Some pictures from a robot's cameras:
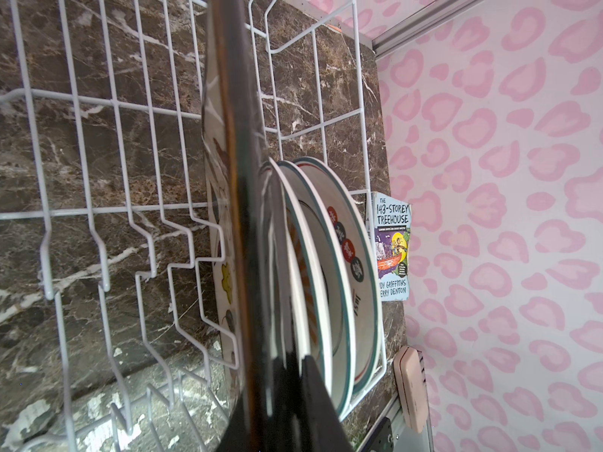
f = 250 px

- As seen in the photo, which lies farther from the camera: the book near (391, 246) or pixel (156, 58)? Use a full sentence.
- Seen from the camera, of the book near (391, 246) and pixel (156, 58) the further one is the book near (391, 246).
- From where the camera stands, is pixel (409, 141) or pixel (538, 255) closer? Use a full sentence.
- Measured from the camera, the closer of pixel (409, 141) and pixel (538, 255) is pixel (538, 255).
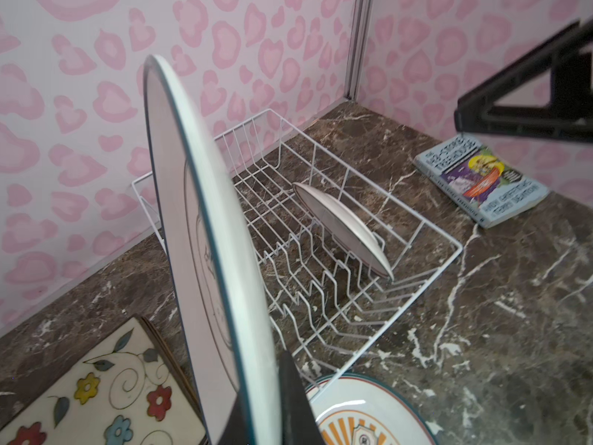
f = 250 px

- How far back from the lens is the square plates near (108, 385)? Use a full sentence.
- In camera coordinates, the square plates near (108, 385) have a depth of 32.9 cm.
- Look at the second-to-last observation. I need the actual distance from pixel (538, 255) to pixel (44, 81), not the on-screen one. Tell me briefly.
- The straight-line distance between pixel (538, 255) and pixel (44, 81) is 75.6 cm.
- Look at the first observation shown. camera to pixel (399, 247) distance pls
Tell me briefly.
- The distance from the camera to pixel (399, 247) is 55.7 cm.
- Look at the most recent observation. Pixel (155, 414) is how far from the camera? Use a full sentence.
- As far as I can tell, pixel (155, 414) is 31.1 cm from the camera.
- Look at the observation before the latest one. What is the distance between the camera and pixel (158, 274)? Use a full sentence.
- The estimated depth of pixel (158, 274) from the camera is 23.2 cm.
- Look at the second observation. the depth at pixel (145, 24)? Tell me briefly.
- Pixel (145, 24) appears at a camera distance of 36.5 cm.
